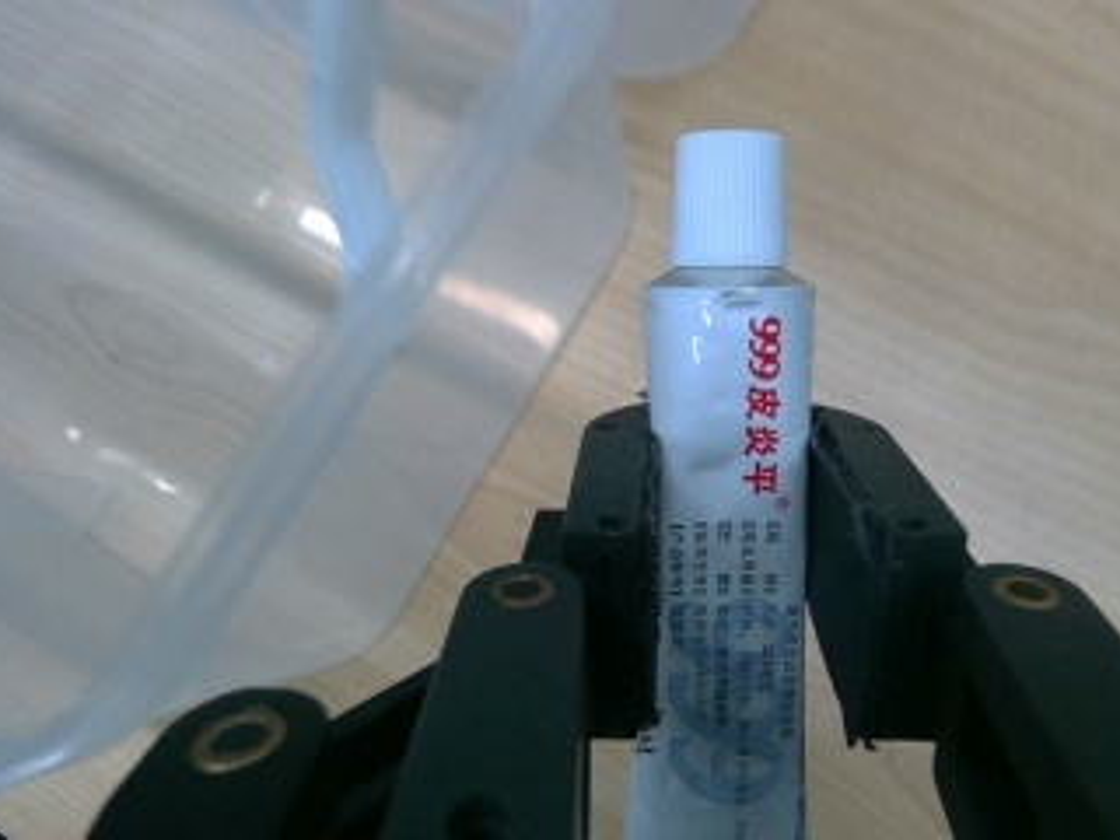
Operator: Would a person facing the camera need to reach to their right to get the white tube?
Robot: no
Operator: In a per-half count of items, which half's total, left or right, does the white cap @ x=729, y=162 add to?
Robot: right
